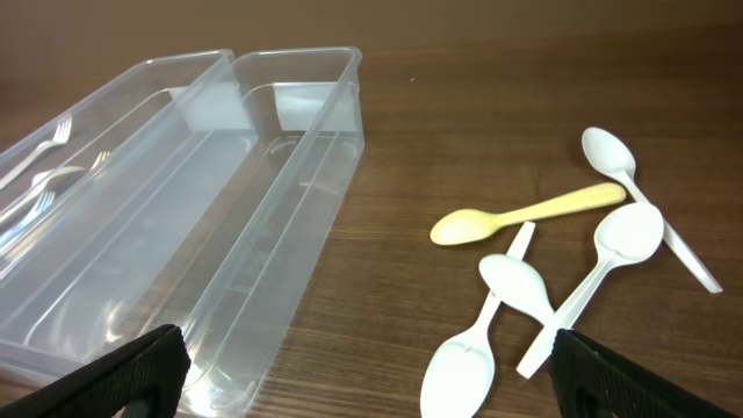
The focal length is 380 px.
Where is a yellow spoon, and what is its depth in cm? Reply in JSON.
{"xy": [468, 225], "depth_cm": 28.8}
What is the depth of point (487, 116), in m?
0.412
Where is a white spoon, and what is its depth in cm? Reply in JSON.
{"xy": [628, 236], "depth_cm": 26.2}
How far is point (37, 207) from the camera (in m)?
0.330
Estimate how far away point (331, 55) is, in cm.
35.5
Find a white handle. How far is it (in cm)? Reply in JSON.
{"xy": [569, 312], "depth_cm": 23.2}
